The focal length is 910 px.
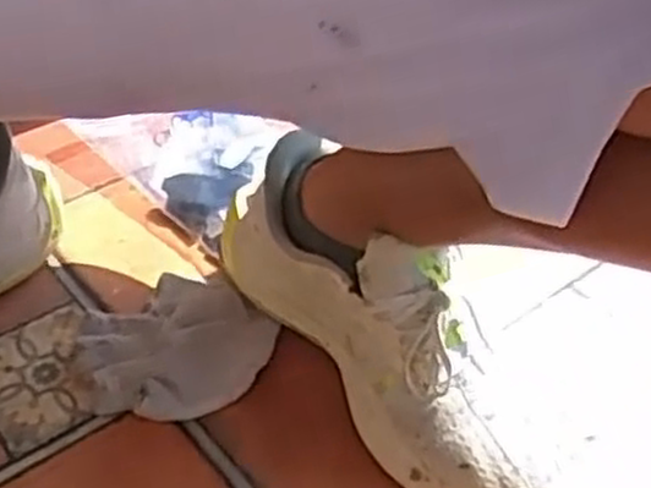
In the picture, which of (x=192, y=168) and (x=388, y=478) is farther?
(x=192, y=168)

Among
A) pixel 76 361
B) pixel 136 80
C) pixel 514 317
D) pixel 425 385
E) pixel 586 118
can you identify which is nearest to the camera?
pixel 586 118

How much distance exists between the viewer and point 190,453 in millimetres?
565

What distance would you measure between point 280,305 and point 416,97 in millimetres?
291

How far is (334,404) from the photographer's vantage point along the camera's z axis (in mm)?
595

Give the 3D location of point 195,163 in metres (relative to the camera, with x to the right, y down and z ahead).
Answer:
(-0.107, -0.067, 0.746)

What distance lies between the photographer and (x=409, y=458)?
54.8 cm

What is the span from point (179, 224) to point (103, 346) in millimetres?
133

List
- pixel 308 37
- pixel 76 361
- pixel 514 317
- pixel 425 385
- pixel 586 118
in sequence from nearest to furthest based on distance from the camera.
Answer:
pixel 586 118, pixel 308 37, pixel 425 385, pixel 76 361, pixel 514 317

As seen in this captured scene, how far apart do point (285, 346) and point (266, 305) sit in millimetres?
32

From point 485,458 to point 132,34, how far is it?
0.315 meters

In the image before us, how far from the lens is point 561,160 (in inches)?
11.28

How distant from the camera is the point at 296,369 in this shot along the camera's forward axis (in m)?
0.611

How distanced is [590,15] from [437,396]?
31.3cm

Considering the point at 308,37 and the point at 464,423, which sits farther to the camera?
the point at 464,423

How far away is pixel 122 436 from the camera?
22.32 inches

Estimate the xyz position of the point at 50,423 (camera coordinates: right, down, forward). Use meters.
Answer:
(-0.173, 0.113, 0.569)

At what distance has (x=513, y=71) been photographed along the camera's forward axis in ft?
0.936

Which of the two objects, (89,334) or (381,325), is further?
(89,334)

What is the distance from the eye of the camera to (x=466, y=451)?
0.529 meters

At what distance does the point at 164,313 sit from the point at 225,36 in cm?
30.8

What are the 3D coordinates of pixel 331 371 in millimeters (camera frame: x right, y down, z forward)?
(4, 85, 610)

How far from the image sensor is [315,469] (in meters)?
0.561
